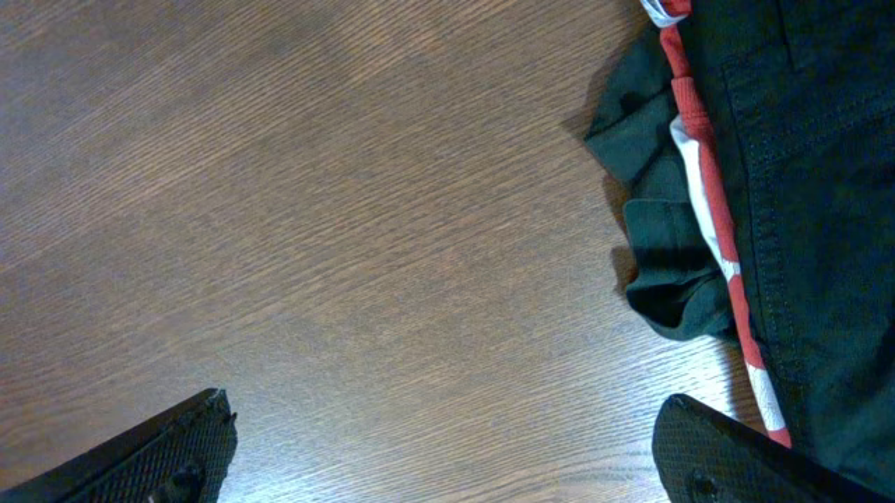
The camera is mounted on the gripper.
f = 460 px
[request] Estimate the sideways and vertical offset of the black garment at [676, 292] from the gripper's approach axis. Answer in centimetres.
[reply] 12.3cm to the right; 4.9cm down.
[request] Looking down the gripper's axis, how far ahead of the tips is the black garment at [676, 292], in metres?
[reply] 0.138m.
